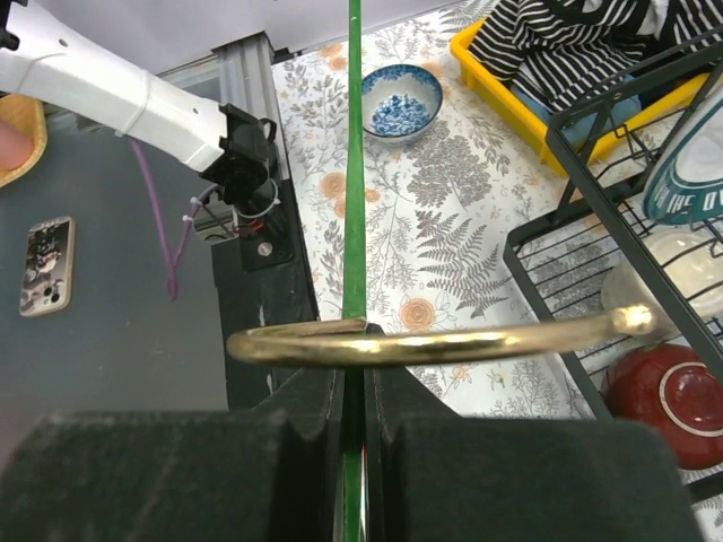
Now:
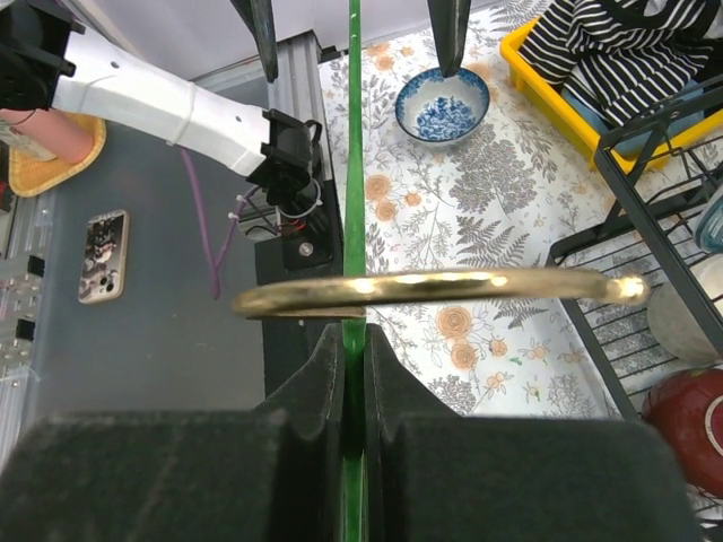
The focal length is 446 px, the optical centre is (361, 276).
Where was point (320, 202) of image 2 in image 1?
[277, 201]
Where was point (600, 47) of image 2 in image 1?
[544, 44]
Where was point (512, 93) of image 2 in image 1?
[463, 90]
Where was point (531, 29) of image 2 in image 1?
[479, 29]
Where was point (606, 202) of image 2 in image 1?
[556, 192]
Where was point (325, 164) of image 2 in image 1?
[282, 163]
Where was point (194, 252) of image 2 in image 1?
[147, 257]
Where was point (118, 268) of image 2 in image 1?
[63, 277]
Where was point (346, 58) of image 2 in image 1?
[299, 58]
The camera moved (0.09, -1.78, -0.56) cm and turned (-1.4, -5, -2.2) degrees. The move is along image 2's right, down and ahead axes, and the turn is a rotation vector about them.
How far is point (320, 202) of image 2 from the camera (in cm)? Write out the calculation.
In image 1: (277, 201)
Lens distortion: small
With the camera's turn undone = (277, 201) rotated by (1.4, 5, 2.2) degrees = (320, 188)
Shift in y = 188 - 202 = -14 px
Pixels from centre = 188 - 276 = -88 px
Depth = (focal length * move down - pixels from centre * move ahead) / shift = (446 * (-1.78) - (-88) * (-0.56)) / (-14) = (-793.88 - 49.28) / (-14) = -843.16 / (-14) = 60.2 cm
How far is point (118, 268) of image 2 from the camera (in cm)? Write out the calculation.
In image 1: (63, 277)
Lens distortion: small
With the camera's turn undone = (63, 277) rotated by (1.4, 5, 2.2) degrees = (117, 256)
Shift in y = 256 - 268 = -12 px
Pixels from centre = 256 - 276 = -20 px
Depth = (focal length * move down - pixels from centre * move ahead) / shift = (446 * (-1.78) - (-20) * (-0.56)) / (-12) = (-793.88 - 11.2) / (-12) = -805.08 / (-12) = 67.1 cm
